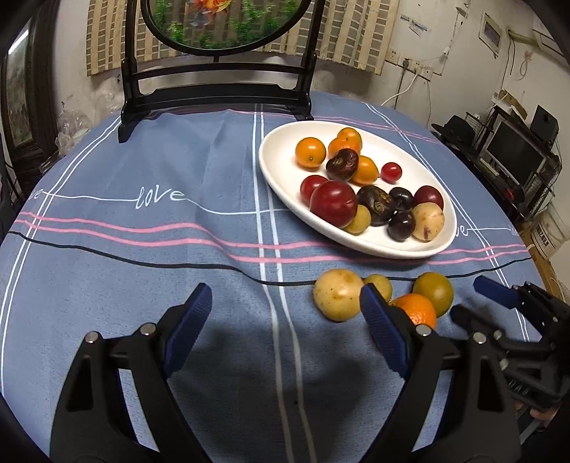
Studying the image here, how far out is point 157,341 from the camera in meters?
0.065

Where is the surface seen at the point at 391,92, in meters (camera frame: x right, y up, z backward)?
(0.571, 0.718, -0.909)

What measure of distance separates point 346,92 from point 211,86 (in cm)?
85.7

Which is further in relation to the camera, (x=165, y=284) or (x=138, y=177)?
(x=138, y=177)

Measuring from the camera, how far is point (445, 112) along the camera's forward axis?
0.970 meters

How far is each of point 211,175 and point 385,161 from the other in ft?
0.837

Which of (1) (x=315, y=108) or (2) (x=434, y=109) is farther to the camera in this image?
(2) (x=434, y=109)

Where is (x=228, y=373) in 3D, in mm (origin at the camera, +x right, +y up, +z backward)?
(-35, -92, -111)

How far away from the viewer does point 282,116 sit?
390 mm

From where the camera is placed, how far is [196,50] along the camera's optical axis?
0.867 ft

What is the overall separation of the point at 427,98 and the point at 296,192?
50.95 inches

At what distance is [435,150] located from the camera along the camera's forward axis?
391mm

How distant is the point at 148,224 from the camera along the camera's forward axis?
6.81 inches

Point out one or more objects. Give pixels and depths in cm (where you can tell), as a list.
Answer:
- white oval plate (281,178)
- round painted panel (224,24)
- pale yellow fruit (336,293): 13.4 cm
- green-yellow fruit (433,292): 13.9 cm
- small yellow-green fruit (379,285)
- orange (414,311): 11.6 cm

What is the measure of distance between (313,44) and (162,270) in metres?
0.420

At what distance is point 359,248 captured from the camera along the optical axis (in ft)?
0.532

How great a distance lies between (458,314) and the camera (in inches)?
4.64

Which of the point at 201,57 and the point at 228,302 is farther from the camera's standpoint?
the point at 201,57
